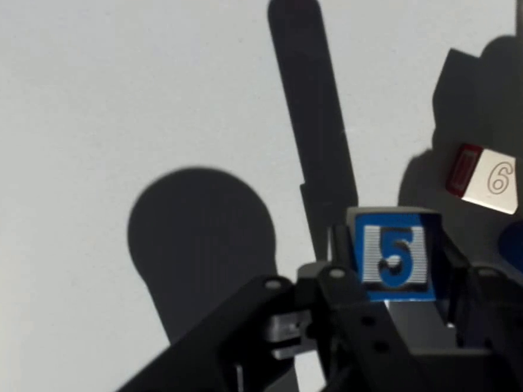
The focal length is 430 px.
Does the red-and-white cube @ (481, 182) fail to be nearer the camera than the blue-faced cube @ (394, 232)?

Yes.

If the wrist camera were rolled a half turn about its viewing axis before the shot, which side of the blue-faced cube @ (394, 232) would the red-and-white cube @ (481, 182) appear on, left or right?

Left.

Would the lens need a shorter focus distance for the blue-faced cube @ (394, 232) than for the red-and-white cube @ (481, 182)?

Yes.

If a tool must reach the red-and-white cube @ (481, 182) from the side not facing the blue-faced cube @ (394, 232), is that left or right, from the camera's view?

Right.

